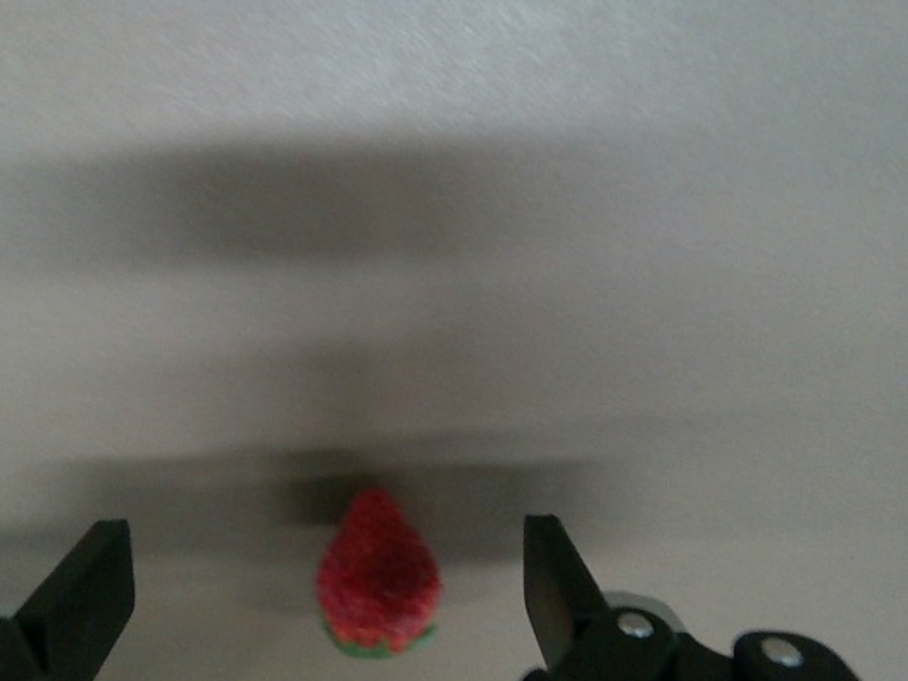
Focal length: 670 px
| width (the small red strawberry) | 3 centimeters |
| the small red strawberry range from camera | 16 centimeters |
